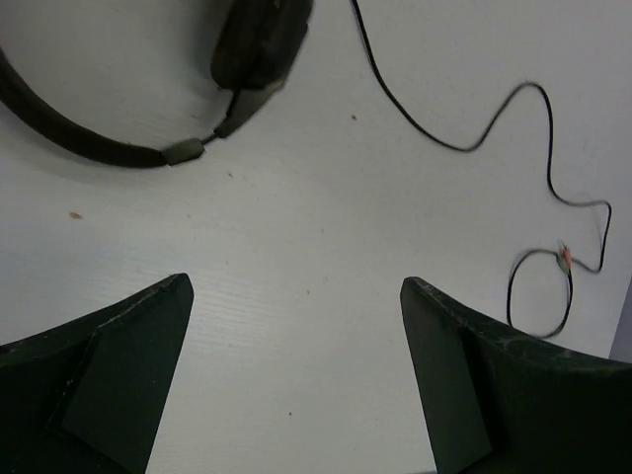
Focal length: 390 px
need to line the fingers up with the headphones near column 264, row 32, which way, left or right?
Hmm, left.

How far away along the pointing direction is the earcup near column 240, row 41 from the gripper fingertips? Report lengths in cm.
14.5 centimeters in the pointing direction.

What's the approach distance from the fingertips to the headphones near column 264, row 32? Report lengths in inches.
About 5.7 inches along the axis.

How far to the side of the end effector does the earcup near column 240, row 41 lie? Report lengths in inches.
Looks like 1.4 inches left.

